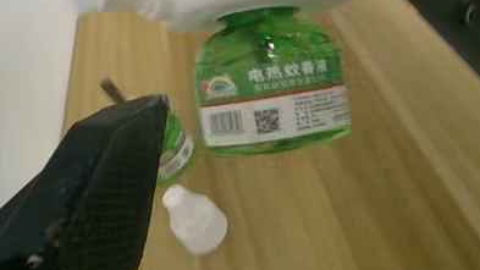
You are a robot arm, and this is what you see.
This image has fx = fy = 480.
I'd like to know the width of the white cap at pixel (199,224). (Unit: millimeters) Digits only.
24
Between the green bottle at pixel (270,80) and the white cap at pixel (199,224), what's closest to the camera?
green bottle
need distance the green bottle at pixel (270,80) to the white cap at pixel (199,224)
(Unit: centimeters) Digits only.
15.2
